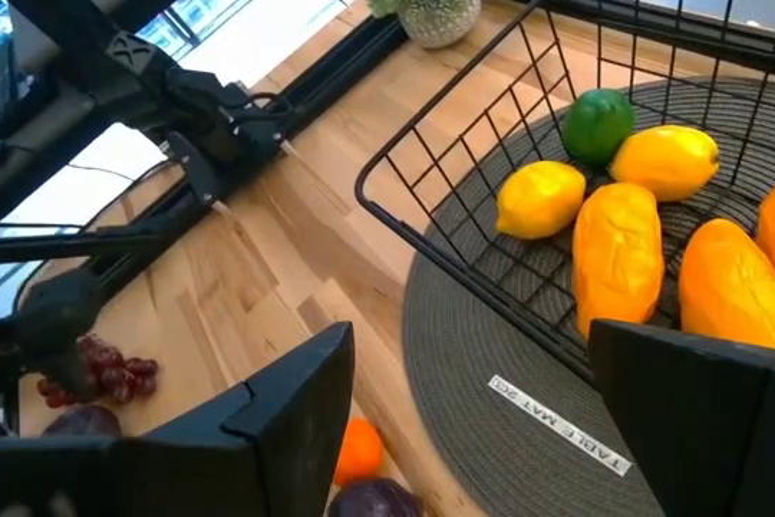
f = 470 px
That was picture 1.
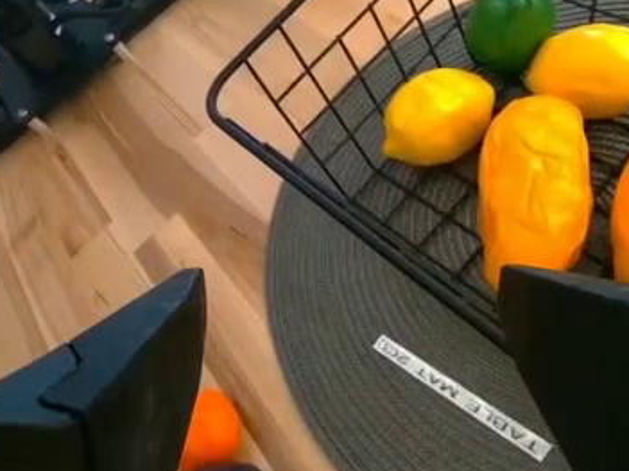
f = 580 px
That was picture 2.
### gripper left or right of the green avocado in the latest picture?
left

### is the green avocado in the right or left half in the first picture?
right

